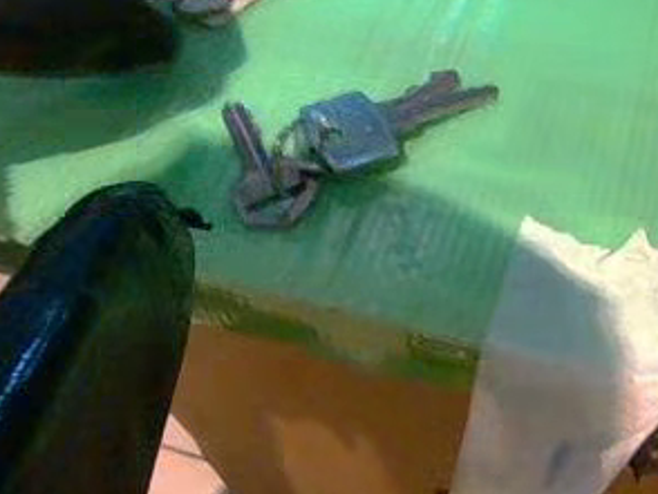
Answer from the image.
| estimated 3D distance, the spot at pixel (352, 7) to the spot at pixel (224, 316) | 10 cm. |
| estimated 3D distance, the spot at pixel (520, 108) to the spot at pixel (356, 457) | 29 cm. |
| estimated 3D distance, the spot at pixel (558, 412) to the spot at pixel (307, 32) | 13 cm. |
